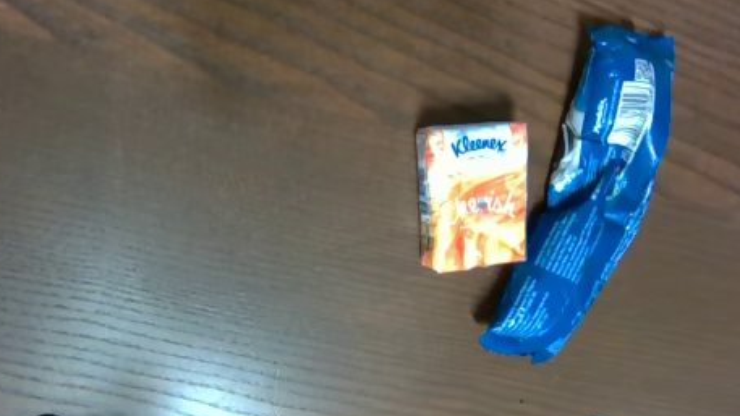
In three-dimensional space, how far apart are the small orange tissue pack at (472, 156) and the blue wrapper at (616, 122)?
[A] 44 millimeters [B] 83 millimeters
B
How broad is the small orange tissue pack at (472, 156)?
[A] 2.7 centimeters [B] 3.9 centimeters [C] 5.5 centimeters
C
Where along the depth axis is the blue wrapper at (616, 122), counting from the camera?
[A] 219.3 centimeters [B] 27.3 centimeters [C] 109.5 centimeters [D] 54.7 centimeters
B
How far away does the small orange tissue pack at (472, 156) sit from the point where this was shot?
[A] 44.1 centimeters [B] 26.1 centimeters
B
